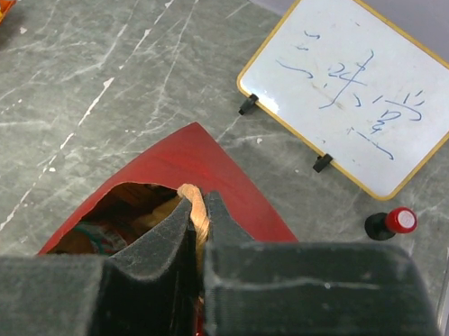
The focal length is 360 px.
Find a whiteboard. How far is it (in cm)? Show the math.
Pixel: (347, 81)
Edge pixels: (277, 24), (436, 150)
Span in the image = √((436 − 277)² + (150 − 24)²) = 203 px
Real span ≈ 29.9 cm
Distance from the camera = focal length × real span / span in the image = 360 × 29.9 / 203 = 53.0 cm
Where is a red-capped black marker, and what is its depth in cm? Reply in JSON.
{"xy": [383, 225], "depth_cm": 50.7}
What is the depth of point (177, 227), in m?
0.10
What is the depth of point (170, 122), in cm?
56.4
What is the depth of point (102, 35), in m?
0.61
